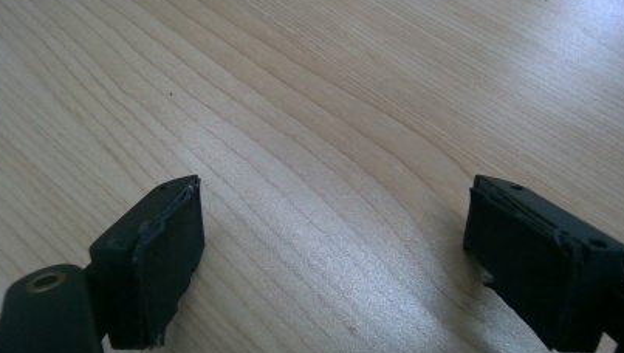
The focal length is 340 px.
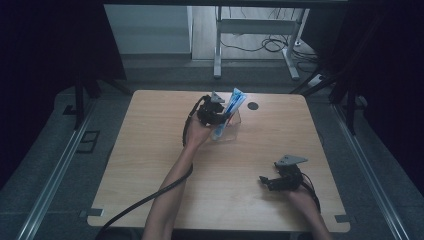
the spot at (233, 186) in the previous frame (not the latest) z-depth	4.4 inches
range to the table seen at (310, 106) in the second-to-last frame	5.1 inches
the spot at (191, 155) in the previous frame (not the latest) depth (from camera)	4.6 inches
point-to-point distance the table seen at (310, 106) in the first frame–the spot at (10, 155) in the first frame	4.3 inches
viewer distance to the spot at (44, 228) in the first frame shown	4.1 inches
